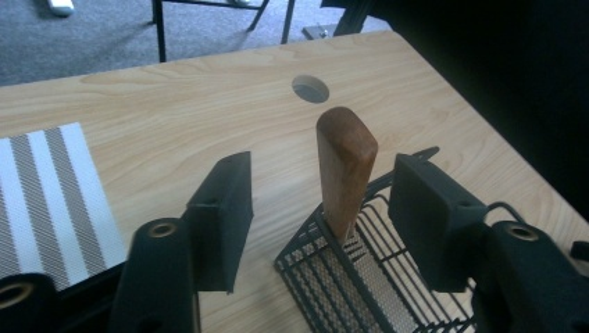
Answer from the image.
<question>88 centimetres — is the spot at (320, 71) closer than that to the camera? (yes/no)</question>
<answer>yes</answer>
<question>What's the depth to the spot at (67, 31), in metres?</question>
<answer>1.093 metres</answer>
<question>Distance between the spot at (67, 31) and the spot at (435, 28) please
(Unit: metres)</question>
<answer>1.444 metres</answer>
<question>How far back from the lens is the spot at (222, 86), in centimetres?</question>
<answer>34.1 centimetres</answer>
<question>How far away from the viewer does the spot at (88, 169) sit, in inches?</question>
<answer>9.8 inches</answer>
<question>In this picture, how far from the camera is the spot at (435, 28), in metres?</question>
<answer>1.274 metres</answer>
